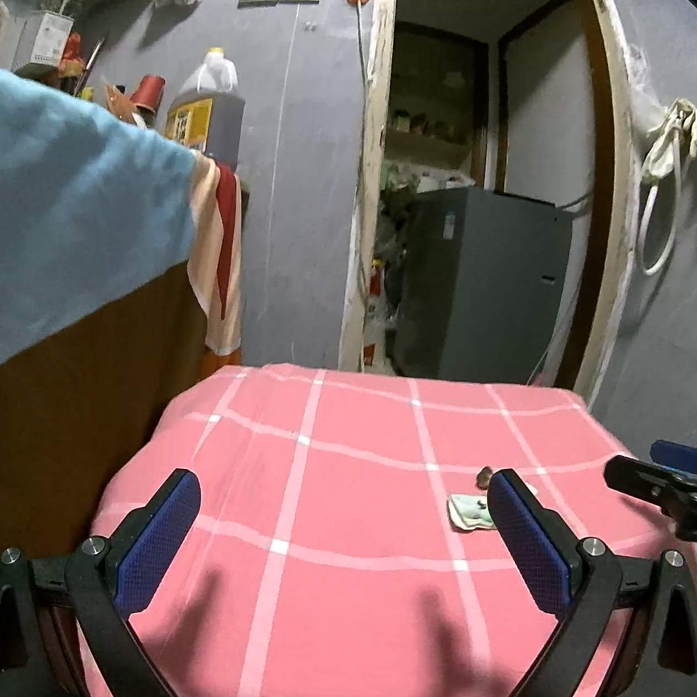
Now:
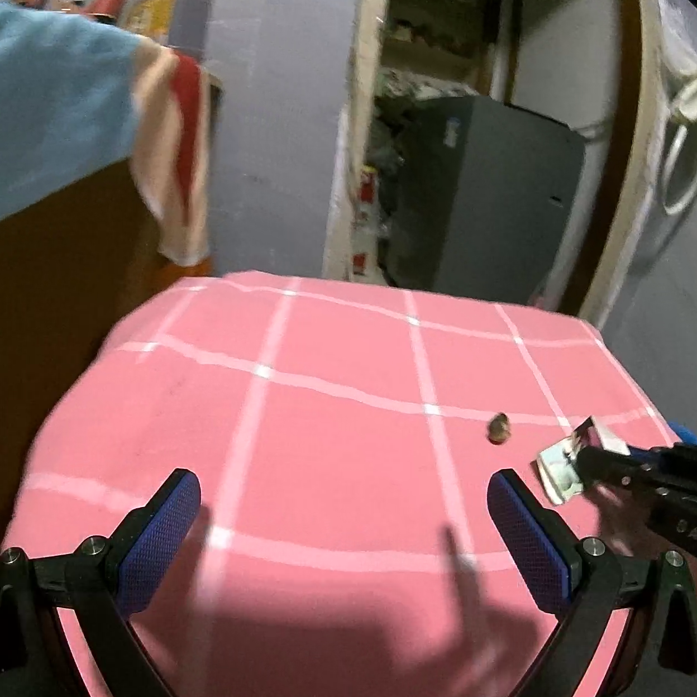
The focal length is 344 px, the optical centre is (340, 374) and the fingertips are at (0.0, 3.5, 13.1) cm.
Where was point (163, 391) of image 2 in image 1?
[229, 453]
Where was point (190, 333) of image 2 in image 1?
[246, 409]
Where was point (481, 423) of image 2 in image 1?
[472, 476]
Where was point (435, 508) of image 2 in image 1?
[438, 537]
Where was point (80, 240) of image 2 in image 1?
[153, 327]
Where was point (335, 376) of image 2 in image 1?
[357, 444]
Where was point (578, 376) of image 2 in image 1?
[556, 435]
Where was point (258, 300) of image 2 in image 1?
[295, 386]
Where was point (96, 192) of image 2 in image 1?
[166, 288]
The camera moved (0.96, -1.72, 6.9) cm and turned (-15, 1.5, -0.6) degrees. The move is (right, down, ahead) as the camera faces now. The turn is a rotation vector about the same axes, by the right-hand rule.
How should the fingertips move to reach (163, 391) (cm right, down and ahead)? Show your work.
Match in image 1: (229, 453)
Lens distortion: too large to triangulate
Depth by eye ≈ 16.1 cm
Right of the camera ≈ -9.2 cm
Down from the camera ≈ 0.9 cm
Offset = (right, down, depth) − fingertips = (-9.2, 0.9, 16.1) − (0.0, 3.5, 13.1) = (-9.2, -2.6, 3.0) cm
Would closing now pinch that exact spot? no
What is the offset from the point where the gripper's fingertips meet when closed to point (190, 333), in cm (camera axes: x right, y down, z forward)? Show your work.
Match in image 1: (246, 409)
Lens distortion: too large to triangulate
Depth by eye ≈ 20.1 cm
Right of the camera ≈ -9.5 cm
Down from the camera ≈ -2.6 cm
Offset = (right, down, depth) − fingertips = (-9.5, -2.6, 20.1) − (0.0, 3.5, 13.1) = (-9.5, -6.1, 7.0) cm
Would closing now pinch that exact spot? no
